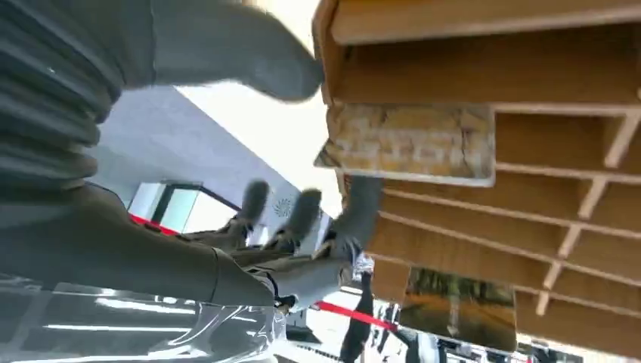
The distance from the camera to point [222, 201] is 357 cm.
